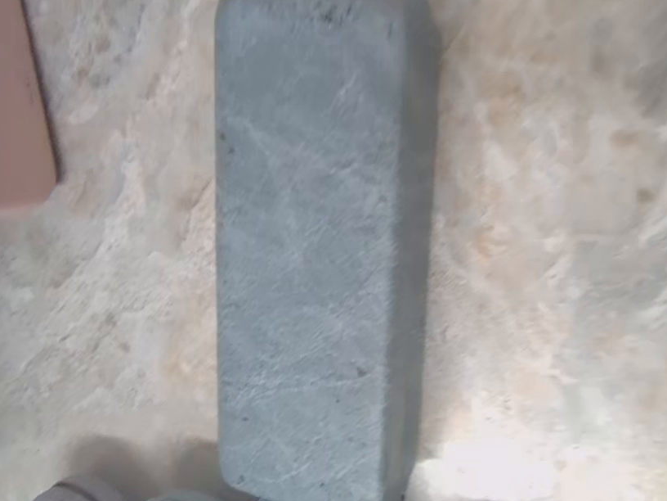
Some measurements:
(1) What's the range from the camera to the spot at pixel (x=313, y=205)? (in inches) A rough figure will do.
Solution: It's about 7 in away.
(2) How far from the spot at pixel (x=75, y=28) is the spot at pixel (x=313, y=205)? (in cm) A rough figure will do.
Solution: Approximately 16 cm.
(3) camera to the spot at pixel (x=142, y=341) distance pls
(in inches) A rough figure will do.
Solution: 12 in, roughly.
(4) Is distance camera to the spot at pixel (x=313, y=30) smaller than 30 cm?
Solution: yes
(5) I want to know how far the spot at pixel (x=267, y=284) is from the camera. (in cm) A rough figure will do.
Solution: Approximately 20 cm.
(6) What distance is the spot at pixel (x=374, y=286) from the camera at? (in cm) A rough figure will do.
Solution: The camera is 18 cm from the spot at pixel (x=374, y=286).
